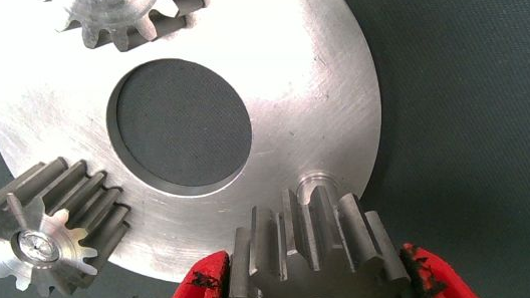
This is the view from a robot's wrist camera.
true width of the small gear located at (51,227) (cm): 4.0
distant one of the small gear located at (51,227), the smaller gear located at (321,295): small gear
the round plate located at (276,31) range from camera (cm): 11.6
